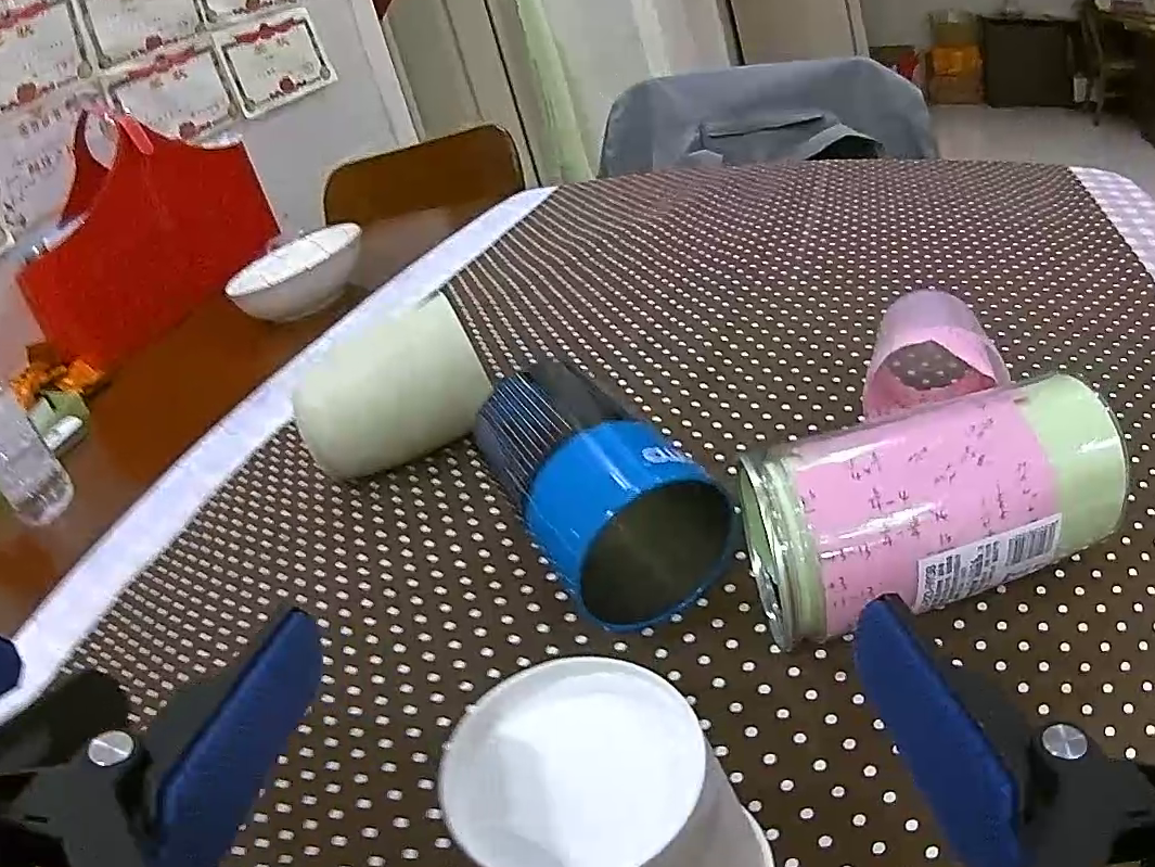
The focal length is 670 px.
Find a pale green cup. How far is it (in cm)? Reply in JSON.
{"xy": [389, 397], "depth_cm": 33.7}
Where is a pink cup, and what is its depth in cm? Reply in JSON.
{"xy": [929, 354], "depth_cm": 24.3}
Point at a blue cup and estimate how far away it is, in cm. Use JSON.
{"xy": [610, 507], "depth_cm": 20.8}
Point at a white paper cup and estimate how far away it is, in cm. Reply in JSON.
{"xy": [610, 827], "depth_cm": 10.1}
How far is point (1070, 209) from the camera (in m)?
0.43
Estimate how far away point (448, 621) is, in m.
0.27
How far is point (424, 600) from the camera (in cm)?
27.8
